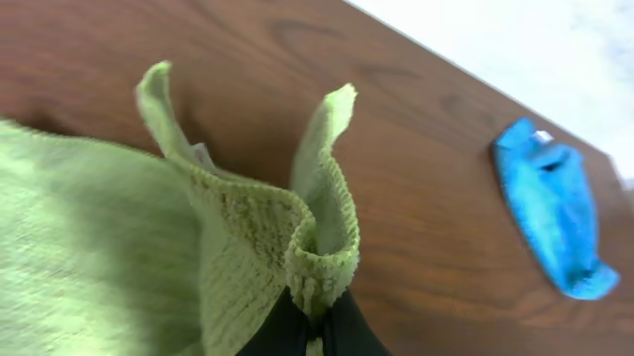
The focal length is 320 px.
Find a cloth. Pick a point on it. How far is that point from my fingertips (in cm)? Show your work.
Where the fingertips would meet: at (313, 294), depth ≈ 9.5 cm
Cloth: at (540, 169), depth ≈ 44.2 cm
Forward = object depth - fingertip depth = 44.2 - 9.5 = 34.7 cm
Right of the fingertips ≈ 31.4 cm
Down from the fingertips ≈ -4.5 cm
Straight-line distance = √(forward² + right² + down²) = √(34.7² + 31.4² + (-4.5)²) = 47.0 cm
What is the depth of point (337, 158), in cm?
28.5
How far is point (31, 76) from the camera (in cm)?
18.6
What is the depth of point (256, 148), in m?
0.25
